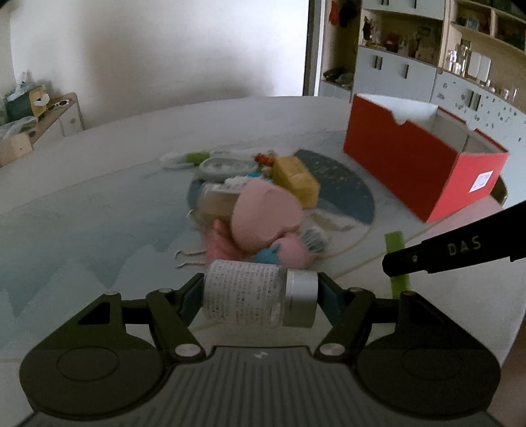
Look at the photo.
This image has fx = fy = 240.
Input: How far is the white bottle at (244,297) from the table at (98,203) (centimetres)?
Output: 27.0 cm
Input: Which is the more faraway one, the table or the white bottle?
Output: the table
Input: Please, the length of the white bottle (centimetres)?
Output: 5.6 cm
